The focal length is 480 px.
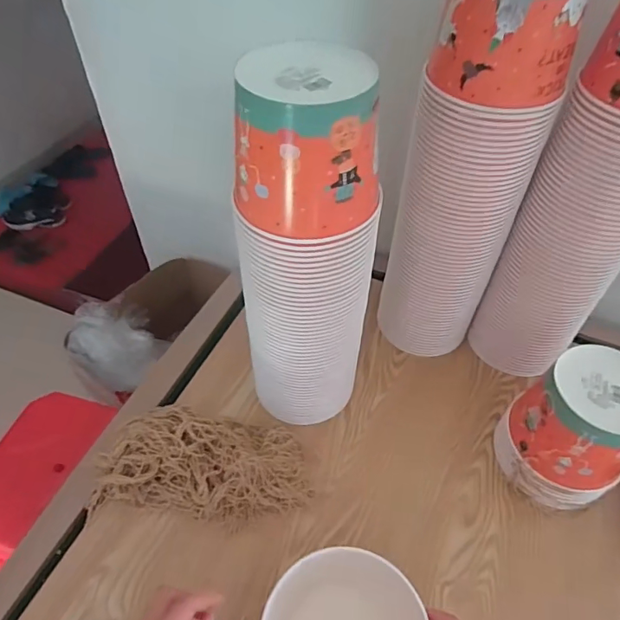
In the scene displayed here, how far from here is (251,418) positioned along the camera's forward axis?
78.4 centimetres

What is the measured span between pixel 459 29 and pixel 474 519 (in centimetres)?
62.1

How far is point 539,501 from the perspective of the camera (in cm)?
68.7

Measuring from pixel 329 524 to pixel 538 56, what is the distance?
2.052 feet

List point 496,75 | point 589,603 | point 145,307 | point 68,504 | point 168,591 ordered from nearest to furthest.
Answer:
point 168,591 → point 496,75 → point 589,603 → point 68,504 → point 145,307

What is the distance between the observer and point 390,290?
2.723 ft

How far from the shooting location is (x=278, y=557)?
2.140 feet

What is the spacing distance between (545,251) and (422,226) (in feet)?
0.64

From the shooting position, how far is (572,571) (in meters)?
0.65

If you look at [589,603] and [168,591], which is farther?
[589,603]

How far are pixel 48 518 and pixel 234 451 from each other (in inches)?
11.02

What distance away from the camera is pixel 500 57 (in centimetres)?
49.0

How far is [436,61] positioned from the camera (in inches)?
21.44

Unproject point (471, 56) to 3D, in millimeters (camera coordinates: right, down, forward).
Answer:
(169, -265, 504)

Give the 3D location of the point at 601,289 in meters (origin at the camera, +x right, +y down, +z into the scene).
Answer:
(0.434, -0.030, 0.719)

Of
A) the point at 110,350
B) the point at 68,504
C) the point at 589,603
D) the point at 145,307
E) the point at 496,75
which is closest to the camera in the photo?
the point at 496,75

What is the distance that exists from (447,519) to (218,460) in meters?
0.33

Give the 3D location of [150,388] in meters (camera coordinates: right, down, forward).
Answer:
(-0.271, 0.133, 0.819)

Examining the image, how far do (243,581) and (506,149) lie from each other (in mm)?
635

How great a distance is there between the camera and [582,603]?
0.62 metres

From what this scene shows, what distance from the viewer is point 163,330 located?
1328 millimetres

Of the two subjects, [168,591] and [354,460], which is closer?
[168,591]
